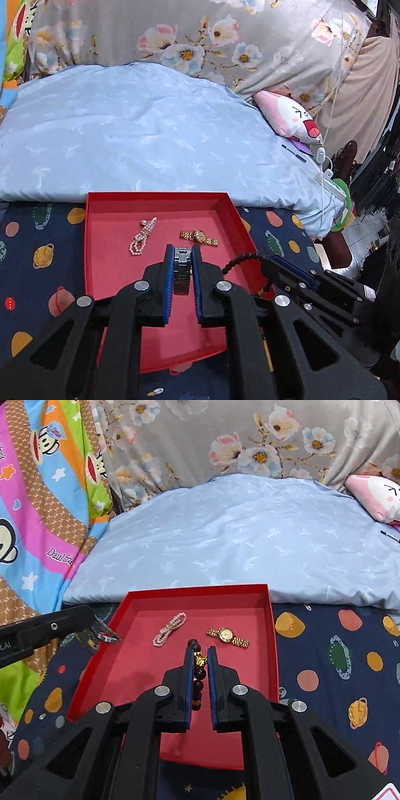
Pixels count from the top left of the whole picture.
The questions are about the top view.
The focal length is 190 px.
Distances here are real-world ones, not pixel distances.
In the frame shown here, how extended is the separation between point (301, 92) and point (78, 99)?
118.6cm

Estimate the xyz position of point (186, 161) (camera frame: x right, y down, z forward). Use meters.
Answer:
(-0.029, -0.081, 0.393)

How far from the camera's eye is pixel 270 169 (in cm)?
52.5

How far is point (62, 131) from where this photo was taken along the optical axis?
0.31 m

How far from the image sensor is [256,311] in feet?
0.21

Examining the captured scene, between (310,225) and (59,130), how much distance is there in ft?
2.39

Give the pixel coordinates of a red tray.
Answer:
[151,197]

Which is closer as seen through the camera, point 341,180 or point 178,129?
point 178,129

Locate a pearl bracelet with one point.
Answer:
(142, 235)

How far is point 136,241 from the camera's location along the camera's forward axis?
26.3cm

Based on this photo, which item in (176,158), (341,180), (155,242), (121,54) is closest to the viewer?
(155,242)

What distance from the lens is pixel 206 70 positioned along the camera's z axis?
0.85 meters

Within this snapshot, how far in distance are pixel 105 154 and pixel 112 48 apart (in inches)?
29.32

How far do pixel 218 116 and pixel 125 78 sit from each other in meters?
0.44

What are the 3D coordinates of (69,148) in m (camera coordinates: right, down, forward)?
(-0.247, -0.099, 0.291)

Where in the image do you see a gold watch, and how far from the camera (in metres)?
[200, 237], 0.303 metres

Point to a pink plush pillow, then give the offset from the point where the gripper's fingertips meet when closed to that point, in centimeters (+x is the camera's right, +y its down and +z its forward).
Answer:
(290, 117), offset (47.7, -45.0, 68.8)

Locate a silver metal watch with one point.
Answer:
(183,267)

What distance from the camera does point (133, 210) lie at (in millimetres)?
292

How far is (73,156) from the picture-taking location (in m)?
0.28

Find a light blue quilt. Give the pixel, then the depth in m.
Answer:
(136, 132), 0.401 m

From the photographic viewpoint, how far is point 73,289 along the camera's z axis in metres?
0.18

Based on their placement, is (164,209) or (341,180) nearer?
(164,209)
